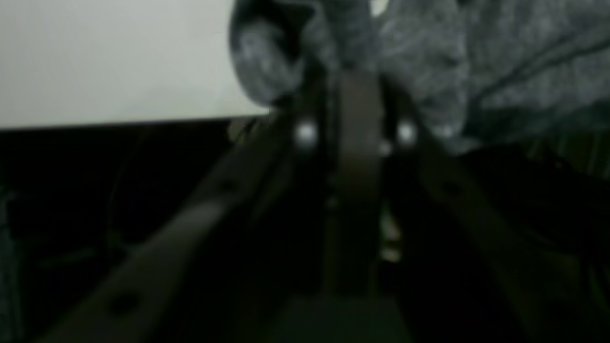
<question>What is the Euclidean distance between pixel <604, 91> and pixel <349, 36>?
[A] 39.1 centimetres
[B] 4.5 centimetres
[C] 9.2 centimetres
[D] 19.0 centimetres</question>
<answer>[C] 9.2 centimetres</answer>
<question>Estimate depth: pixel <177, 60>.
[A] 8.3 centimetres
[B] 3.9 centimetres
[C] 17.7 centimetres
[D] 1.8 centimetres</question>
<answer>[C] 17.7 centimetres</answer>
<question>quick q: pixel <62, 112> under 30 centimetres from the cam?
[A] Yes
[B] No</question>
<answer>[A] Yes</answer>
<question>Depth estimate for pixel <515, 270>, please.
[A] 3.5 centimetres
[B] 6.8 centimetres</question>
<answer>[B] 6.8 centimetres</answer>
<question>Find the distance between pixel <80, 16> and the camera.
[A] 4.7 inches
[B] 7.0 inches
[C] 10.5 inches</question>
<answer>[B] 7.0 inches</answer>
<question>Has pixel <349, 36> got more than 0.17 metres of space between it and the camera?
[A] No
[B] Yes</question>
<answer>[A] No</answer>
